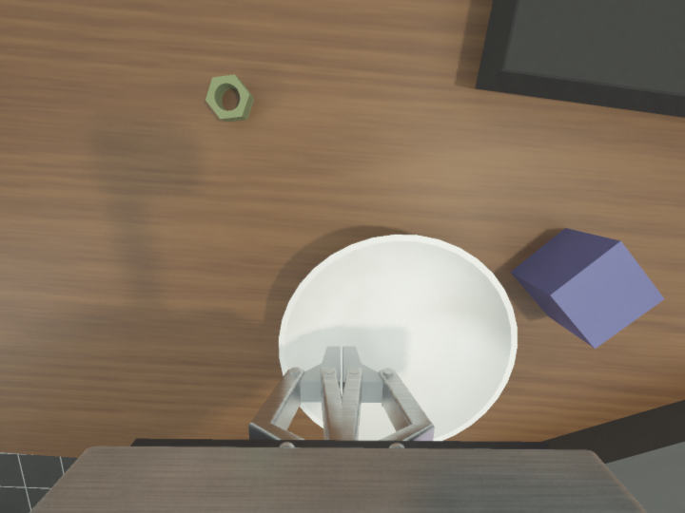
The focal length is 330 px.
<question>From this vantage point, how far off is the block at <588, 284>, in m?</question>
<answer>0.155 m</answer>
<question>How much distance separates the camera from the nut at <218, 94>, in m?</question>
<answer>0.167 m</answer>
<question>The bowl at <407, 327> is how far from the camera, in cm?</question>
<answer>19.9 cm</answer>
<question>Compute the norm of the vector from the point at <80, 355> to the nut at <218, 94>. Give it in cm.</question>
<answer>18.4 cm</answer>
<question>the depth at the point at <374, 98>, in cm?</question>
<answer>17.2 cm</answer>
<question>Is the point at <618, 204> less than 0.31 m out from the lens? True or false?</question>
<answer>True</answer>
